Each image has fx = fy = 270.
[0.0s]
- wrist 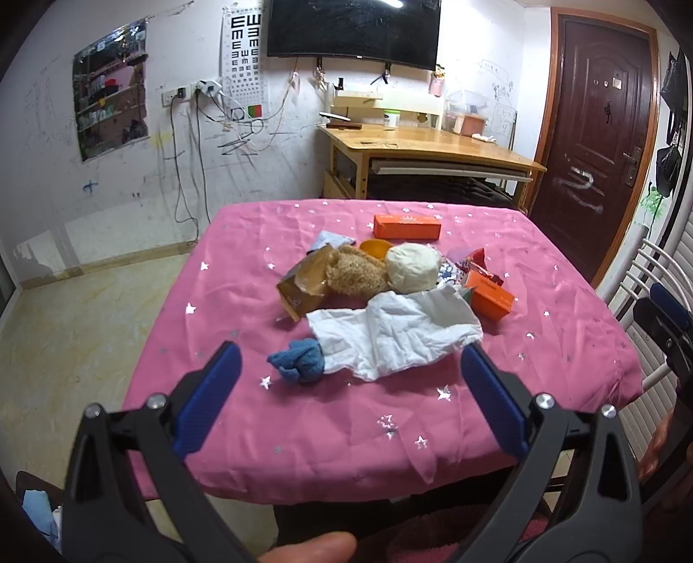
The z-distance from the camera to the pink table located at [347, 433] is 6 in.
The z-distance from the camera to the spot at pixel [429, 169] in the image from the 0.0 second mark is 38 in.
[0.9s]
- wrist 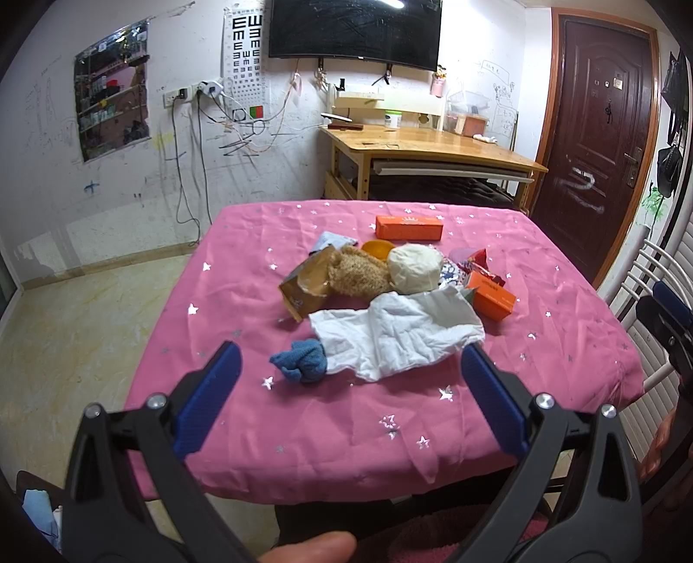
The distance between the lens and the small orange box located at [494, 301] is 9 in.
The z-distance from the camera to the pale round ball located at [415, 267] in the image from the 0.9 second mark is 9 in.
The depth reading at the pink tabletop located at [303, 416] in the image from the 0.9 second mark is 6 in.
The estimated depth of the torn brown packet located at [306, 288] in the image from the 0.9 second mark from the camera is 9 in.
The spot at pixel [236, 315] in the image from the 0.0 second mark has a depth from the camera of 9 in.
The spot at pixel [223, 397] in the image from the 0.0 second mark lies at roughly 3 in from the camera.
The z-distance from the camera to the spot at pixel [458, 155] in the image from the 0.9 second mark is 37 in.
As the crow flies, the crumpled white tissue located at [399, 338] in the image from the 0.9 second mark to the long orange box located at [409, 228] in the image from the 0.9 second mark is 7 in.
